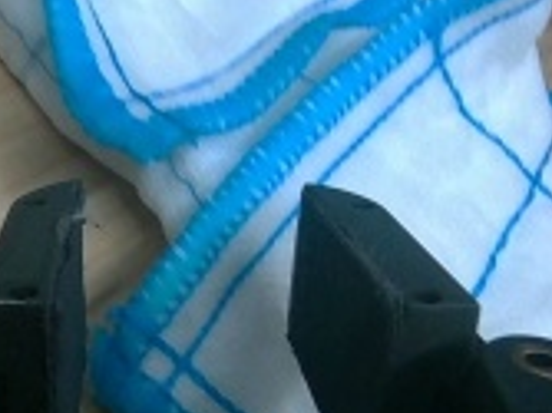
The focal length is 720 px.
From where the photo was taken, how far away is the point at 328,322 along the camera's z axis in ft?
0.294

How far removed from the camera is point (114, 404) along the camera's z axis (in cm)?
10.7

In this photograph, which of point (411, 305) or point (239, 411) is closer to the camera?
point (411, 305)

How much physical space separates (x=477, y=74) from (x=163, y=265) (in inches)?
2.99

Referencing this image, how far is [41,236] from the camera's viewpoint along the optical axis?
81 mm

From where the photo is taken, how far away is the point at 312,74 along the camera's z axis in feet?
0.436

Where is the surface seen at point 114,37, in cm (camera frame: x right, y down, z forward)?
(-2.8, -2.9, 12.1)

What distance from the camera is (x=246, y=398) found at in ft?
0.367

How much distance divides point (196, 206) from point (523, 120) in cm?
7.3

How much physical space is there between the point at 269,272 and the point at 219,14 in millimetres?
55

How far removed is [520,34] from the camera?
0.157 meters

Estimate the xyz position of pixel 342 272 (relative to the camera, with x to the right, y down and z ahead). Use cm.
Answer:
(0.7, 0.8, 8.6)

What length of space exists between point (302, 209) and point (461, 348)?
2.8 cm

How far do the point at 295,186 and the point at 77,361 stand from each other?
5.2 cm

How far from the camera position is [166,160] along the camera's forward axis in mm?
118

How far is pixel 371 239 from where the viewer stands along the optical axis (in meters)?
0.087

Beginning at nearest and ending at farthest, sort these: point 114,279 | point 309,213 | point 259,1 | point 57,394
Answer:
point 57,394
point 309,213
point 114,279
point 259,1

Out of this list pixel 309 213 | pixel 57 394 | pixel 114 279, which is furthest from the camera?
pixel 114 279

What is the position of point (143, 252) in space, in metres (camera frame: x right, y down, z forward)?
(-0.024, 0.008, 0.127)

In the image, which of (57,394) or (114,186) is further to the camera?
(114,186)

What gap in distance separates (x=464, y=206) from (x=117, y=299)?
0.063 metres

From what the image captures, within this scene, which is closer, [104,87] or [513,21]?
[104,87]

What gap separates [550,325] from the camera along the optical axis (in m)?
0.125
